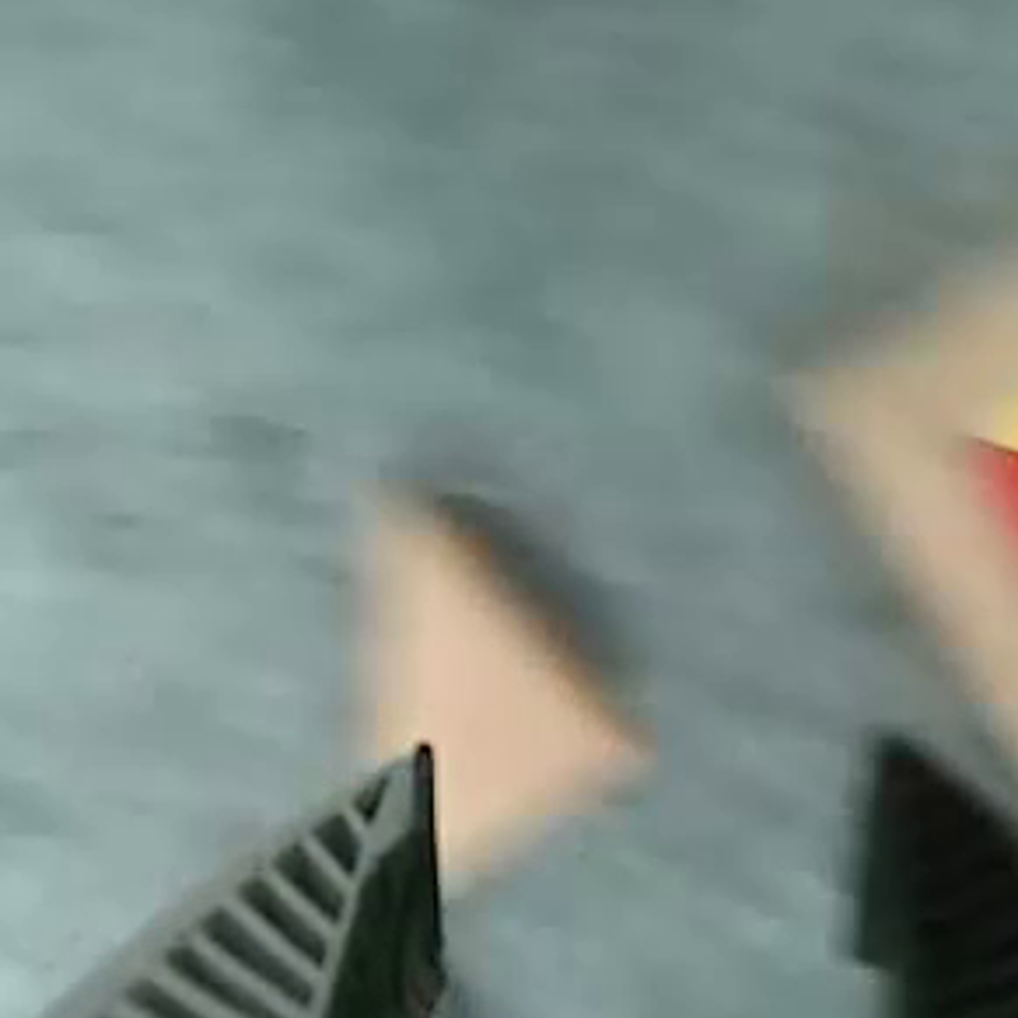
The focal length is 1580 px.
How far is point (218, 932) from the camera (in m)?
0.102
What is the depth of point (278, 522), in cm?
15.3
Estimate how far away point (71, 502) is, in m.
0.152
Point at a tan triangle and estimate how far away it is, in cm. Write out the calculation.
Location: (474, 680)
Opposite edges: (372, 578), (547, 823)
Size in pixels = sqrt((547 - 372)^2 + (823 - 578)^2) = 301 px
Physical size: about 3.0 cm
Distance = focal length * physical size / size in pixels = 1580 * 3.0 / 301 = 15.7 cm
